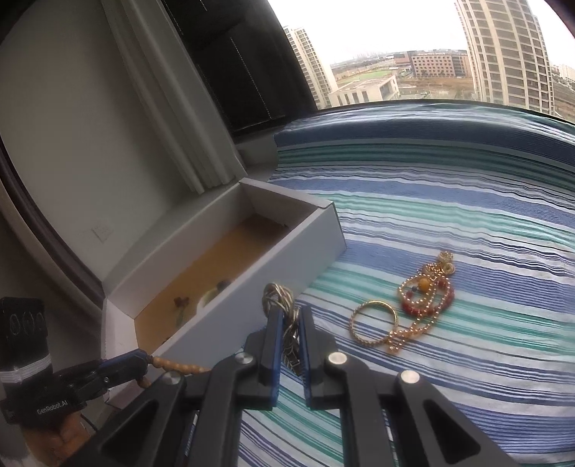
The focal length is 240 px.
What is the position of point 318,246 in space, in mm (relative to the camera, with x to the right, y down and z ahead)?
(48, 20, 363)

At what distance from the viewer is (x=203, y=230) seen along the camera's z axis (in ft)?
1.82

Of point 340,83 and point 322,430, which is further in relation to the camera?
point 340,83

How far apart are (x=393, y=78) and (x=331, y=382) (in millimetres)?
768

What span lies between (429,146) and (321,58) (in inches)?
17.31

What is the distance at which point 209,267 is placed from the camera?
20.13 inches

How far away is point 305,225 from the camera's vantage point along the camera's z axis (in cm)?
34.0

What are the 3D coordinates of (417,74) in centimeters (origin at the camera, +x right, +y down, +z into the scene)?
(37.4, -47.3, 49.2)

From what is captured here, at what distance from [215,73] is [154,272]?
790 mm

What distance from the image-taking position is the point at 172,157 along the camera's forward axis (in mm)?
847

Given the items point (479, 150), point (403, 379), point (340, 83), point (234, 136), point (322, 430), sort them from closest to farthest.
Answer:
point (403, 379)
point (322, 430)
point (479, 150)
point (340, 83)
point (234, 136)

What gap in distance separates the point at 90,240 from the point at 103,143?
42.2 cm

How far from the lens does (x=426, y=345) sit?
229 mm

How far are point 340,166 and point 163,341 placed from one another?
2.032 feet

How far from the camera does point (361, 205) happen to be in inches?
18.98

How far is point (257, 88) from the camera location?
2.524 ft

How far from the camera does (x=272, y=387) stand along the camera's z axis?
0.07 metres

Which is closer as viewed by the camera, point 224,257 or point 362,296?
point 362,296

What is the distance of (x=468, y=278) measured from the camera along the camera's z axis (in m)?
0.26

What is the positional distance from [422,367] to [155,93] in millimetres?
1086

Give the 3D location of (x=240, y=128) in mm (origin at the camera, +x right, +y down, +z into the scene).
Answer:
(-211, -470, 965)

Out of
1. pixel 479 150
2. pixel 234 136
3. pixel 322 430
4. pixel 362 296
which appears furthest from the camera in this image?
pixel 234 136

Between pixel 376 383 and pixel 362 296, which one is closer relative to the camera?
pixel 376 383
